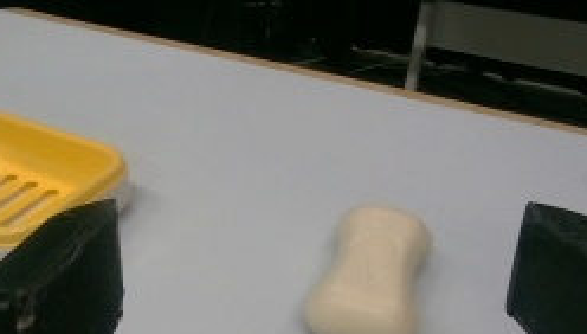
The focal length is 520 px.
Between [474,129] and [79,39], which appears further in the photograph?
[79,39]

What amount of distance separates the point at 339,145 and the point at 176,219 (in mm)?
145

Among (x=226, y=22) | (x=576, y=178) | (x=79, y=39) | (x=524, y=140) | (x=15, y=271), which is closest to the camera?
(x=15, y=271)

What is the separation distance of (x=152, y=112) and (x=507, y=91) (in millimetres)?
1993

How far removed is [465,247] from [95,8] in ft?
5.814

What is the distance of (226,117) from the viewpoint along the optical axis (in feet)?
1.394

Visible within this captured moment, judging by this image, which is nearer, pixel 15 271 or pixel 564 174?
pixel 15 271

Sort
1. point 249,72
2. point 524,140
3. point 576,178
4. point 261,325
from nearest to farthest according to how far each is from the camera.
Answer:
point 261,325
point 576,178
point 524,140
point 249,72

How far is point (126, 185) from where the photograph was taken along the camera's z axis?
29.2cm

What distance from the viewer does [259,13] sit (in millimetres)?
1852

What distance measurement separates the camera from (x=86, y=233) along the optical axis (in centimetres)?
7.9

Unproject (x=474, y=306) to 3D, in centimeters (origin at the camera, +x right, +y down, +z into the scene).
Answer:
(9.2, 7.2, 26.4)

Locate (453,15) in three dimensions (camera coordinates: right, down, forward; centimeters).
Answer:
(51.8, -49.1, 175.3)

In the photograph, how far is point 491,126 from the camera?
43.7 cm

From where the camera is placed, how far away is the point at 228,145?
386mm

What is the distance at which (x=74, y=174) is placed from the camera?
0.310 meters

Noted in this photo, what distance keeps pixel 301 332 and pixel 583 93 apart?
223.3 cm

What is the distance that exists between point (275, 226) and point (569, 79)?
83.35 inches

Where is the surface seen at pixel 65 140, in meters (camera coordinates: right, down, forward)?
(-0.140, -0.016, 0.310)

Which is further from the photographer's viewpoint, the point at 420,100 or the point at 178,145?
the point at 420,100

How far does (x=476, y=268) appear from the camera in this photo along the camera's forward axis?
11.39 inches

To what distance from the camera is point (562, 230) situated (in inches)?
3.34

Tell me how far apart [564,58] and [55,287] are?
183.8 centimetres
